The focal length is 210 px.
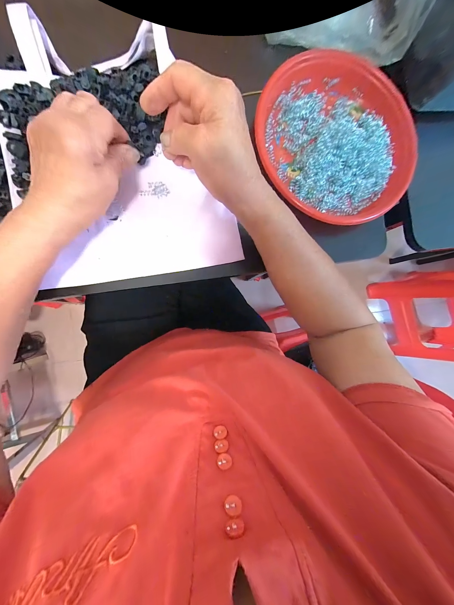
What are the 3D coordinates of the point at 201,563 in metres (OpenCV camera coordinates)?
(-0.015, 0.153, 0.123)

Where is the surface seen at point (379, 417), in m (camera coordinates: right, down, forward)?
(0.137, 0.103, 0.189)

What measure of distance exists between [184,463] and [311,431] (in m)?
0.110

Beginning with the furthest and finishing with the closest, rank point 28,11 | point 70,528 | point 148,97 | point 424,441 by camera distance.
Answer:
point 28,11, point 148,97, point 424,441, point 70,528

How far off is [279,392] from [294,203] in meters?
0.240

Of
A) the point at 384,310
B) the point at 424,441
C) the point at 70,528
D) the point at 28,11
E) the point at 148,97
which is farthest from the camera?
the point at 384,310

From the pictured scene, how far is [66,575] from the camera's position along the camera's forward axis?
0.118 m

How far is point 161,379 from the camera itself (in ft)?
0.792

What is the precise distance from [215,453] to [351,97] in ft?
1.631

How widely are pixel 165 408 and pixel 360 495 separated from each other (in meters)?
0.166

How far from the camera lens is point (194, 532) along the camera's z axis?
13.6 cm

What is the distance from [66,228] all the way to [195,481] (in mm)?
250

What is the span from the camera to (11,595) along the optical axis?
113 mm

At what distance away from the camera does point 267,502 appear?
15.0 cm

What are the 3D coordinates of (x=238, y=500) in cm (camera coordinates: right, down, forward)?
(0.8, 14.4, 15.2)

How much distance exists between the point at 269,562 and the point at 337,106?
49.8cm

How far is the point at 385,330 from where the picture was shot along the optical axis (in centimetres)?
116.9

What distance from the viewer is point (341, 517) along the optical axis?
0.136m

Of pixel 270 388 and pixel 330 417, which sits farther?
pixel 270 388

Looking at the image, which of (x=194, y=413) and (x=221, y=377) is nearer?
(x=194, y=413)

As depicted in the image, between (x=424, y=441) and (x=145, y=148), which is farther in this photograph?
(x=145, y=148)

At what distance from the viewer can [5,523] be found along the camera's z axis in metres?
0.137

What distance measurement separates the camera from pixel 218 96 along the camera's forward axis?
0.158 meters
